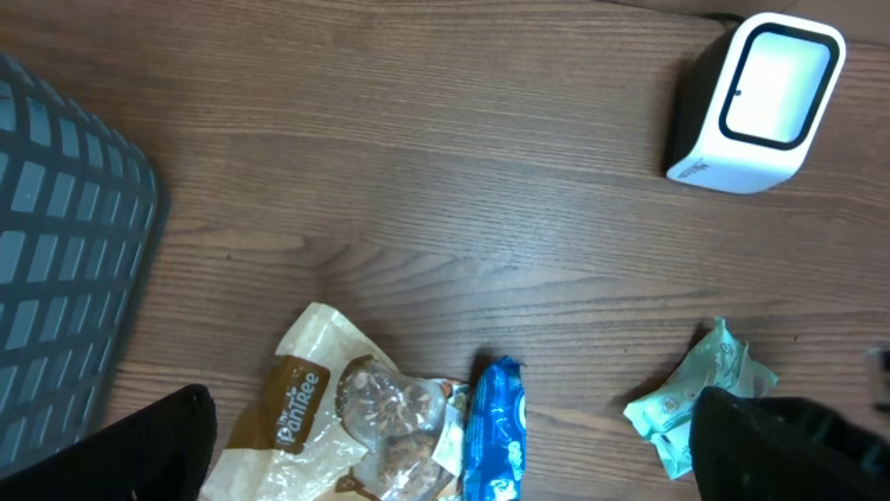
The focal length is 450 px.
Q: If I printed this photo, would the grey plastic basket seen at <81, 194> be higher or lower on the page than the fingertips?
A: The grey plastic basket seen at <81, 194> is higher in the photo.
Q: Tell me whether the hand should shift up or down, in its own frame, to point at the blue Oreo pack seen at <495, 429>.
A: It's down in the gripper's frame.
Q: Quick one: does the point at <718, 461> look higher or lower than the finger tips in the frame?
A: In the frame, the point at <718, 461> appears lower than the finger tips.
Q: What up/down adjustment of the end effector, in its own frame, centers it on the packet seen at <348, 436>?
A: Go 20.9 centimetres down.
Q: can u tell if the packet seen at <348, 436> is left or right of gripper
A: That's left.
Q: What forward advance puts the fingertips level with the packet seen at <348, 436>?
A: That'd be 17.9 centimetres.
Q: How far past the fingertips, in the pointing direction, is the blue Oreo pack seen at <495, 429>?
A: Still 18.3 centimetres.
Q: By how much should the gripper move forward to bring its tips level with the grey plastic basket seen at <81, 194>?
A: Around 18.6 centimetres to go.
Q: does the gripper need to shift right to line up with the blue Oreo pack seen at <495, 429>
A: yes
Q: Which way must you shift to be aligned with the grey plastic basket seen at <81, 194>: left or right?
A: The grey plastic basket seen at <81, 194>? left.
